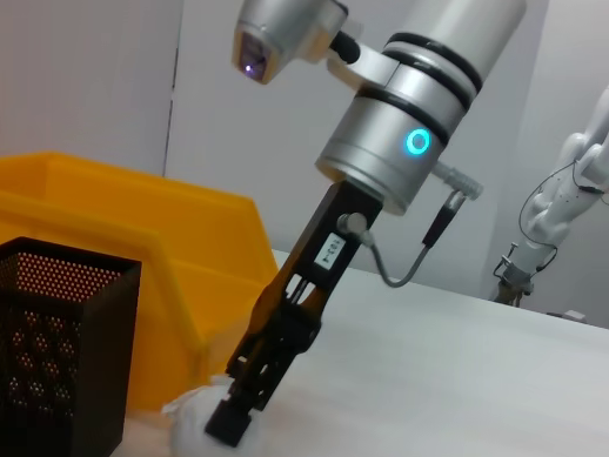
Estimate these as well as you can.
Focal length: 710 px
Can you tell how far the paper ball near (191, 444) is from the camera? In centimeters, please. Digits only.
36.1
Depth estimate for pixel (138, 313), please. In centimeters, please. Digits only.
42.2
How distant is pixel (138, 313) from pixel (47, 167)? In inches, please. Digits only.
8.2
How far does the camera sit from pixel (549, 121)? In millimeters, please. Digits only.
2358
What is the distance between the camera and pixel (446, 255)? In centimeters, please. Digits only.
83.9
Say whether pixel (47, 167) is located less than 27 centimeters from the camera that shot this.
no
